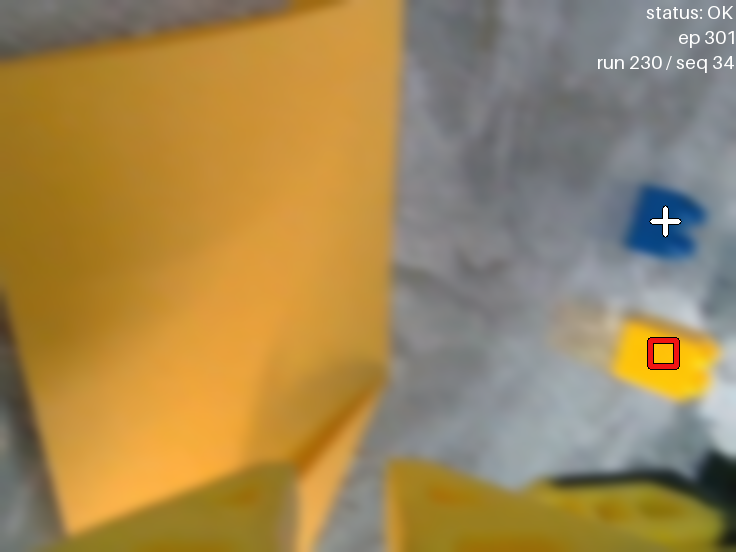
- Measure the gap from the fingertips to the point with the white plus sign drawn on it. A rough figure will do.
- 28 centimeters.
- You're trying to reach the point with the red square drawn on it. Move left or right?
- Going by the photo, right.
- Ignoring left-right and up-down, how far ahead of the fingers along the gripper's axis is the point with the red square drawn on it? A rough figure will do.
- About 23 centimeters along the axis.
